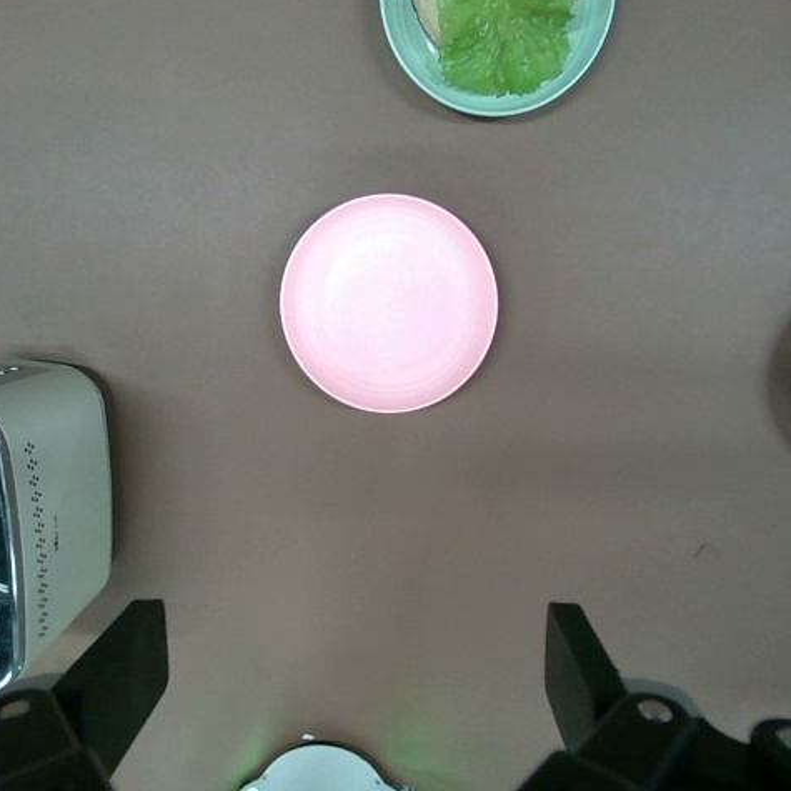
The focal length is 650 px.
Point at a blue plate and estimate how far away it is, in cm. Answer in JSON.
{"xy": [415, 50], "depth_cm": 55.7}
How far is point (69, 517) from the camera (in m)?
0.557
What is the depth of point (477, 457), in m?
0.645
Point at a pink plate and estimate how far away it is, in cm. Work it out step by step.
Location: (388, 295)
Edge pixels: (280, 303), (497, 303)
Apparent span = 497 - 280 = 217 px
True span: about 19.8 cm
Distance from the camera = focal length * true span / apparent span = 650 * 19.8 / 217 = 59.3 cm
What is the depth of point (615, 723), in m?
0.105
